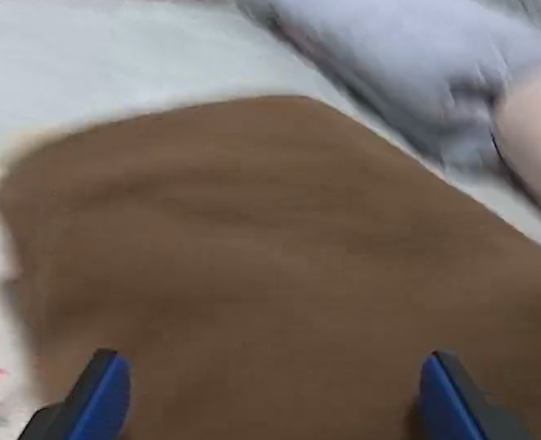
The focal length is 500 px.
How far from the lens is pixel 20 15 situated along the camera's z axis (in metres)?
0.828

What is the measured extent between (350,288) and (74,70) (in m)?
0.600

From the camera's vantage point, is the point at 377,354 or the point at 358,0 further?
the point at 358,0

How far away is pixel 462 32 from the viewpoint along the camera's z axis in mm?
731

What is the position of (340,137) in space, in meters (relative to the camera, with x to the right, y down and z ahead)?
(0.033, -0.039, 0.234)

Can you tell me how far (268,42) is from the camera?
1069mm

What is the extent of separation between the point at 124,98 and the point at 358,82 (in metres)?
0.423

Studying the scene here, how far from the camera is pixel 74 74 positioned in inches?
24.57

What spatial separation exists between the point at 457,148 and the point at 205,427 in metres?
0.647

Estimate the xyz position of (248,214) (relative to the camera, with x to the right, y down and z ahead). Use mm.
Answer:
(-9, -2, 194)

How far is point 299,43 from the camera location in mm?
1062

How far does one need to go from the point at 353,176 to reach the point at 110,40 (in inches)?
28.49

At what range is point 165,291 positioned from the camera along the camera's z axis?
16.4 cm

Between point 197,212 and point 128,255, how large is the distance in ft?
0.111

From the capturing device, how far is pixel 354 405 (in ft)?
0.423

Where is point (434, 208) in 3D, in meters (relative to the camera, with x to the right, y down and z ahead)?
(0.069, -0.005, 0.205)

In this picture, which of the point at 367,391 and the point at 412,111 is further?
the point at 412,111

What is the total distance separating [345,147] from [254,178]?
48 millimetres

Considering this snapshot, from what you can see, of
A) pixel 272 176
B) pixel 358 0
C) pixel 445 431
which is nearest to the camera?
pixel 445 431

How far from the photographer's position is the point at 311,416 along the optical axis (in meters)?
0.125

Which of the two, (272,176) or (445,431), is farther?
(272,176)

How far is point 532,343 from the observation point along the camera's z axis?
14.9 centimetres

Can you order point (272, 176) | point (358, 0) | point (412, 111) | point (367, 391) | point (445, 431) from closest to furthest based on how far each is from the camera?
point (445, 431)
point (367, 391)
point (272, 176)
point (412, 111)
point (358, 0)
